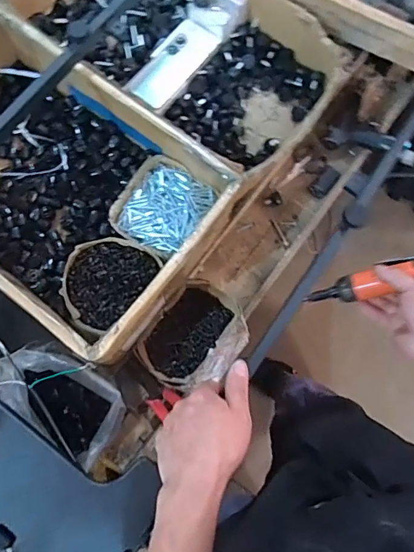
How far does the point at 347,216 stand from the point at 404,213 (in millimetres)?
1144

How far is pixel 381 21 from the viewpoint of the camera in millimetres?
778

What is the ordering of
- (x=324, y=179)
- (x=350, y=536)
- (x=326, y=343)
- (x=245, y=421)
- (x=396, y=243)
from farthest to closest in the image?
(x=396, y=243) > (x=326, y=343) > (x=324, y=179) > (x=245, y=421) > (x=350, y=536)

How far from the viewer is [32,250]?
2.633 feet

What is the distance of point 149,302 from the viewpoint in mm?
645

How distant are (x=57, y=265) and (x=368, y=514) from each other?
567 mm

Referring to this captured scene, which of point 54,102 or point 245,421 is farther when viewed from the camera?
point 54,102

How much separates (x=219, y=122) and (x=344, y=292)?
40.1cm

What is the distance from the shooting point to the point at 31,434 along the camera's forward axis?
1.808 feet

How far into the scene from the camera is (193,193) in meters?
0.77

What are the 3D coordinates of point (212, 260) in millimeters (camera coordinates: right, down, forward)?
(9, -33, 891)

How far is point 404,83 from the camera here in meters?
1.01

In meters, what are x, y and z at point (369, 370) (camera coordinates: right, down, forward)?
(0.461, 0.262, 1.370)

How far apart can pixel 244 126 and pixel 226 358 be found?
452mm

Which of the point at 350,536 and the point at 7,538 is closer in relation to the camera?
the point at 350,536

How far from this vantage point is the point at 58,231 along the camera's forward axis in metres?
0.82

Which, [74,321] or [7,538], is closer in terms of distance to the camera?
[7,538]

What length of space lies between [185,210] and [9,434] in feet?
1.36

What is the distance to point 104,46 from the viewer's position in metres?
0.90

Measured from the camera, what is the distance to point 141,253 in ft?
2.45

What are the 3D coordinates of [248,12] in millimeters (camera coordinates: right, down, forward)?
(81, -519, 867)

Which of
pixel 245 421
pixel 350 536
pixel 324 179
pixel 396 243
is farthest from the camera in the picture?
pixel 396 243

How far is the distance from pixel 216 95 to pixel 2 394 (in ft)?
2.05
